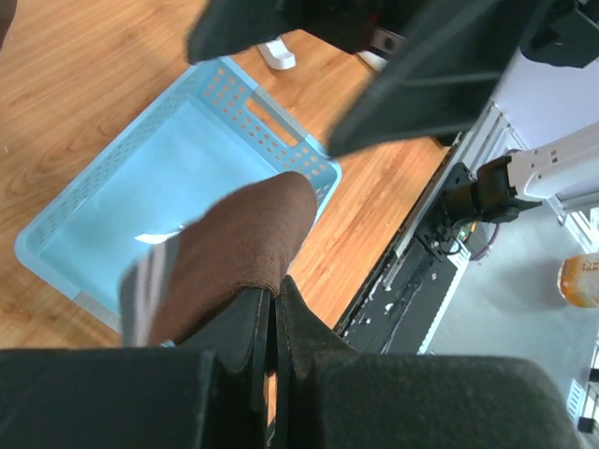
Operator: What's farther from the viewpoint: the spot at (73, 121) or the spot at (296, 215)?
Robot: the spot at (73, 121)
Operator: Measure how far the spot at (51, 335) and the spot at (307, 209) are from each other. I need it in inches.
Robot: about 12.9 in
Operator: What is the true 3D distance from the spot at (467, 123) to the spot at (296, 215), in inches?
Robot: about 3.4 in
Operator: How far into the scene is the spot at (542, 351), counting from the camera, in inches?
Robot: about 30.2 in
Operator: Next: the spot at (156, 52) or the spot at (467, 123), which is closer to the camera?
Robot: the spot at (467, 123)
Operator: The spot at (542, 351) from the spot at (73, 121), distance, in inches?
Robot: about 33.3 in
